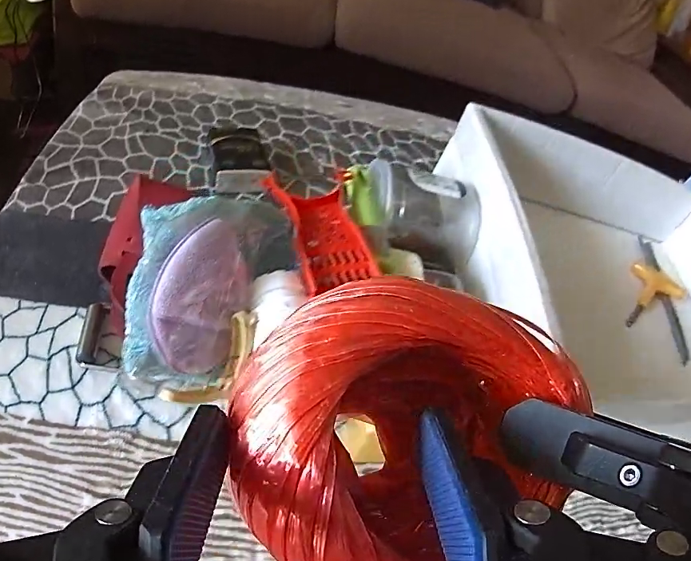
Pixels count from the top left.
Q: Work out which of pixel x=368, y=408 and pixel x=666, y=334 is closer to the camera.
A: pixel x=368, y=408
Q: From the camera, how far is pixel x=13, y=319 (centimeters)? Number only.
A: 30.0
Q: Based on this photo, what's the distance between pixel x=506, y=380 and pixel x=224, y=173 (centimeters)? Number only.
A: 35.4
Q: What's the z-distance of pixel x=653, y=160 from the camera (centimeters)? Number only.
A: 124.6
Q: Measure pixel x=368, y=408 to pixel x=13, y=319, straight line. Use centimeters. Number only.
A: 30.0
